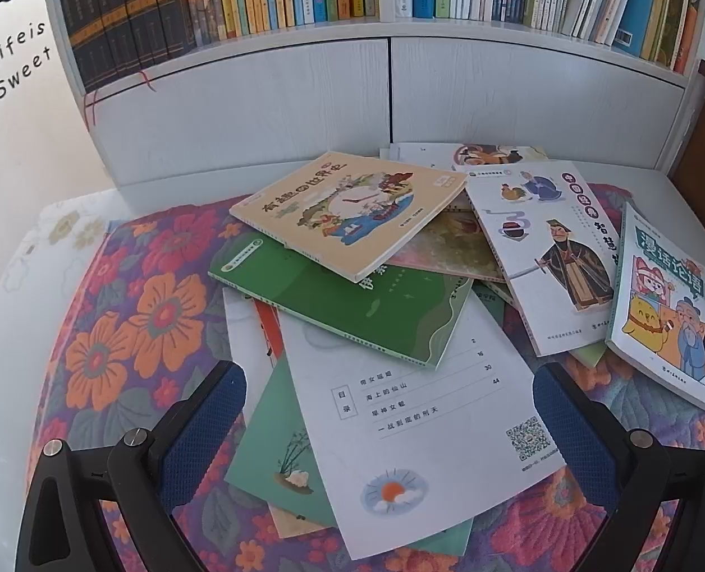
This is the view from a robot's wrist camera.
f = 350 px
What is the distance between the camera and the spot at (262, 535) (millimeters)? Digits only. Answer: 193
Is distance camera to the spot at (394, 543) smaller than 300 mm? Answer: yes
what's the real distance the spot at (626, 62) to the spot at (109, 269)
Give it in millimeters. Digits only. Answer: 750
